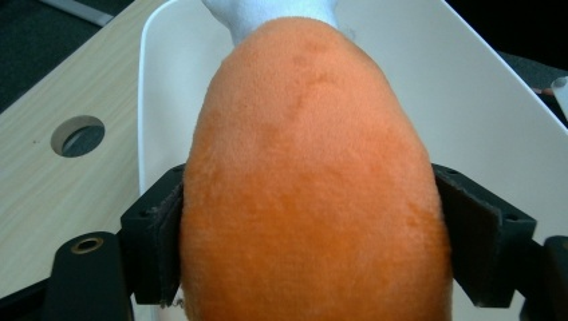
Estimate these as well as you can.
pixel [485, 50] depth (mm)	160
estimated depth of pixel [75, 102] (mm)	302
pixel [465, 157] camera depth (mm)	190
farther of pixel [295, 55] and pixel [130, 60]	pixel [130, 60]
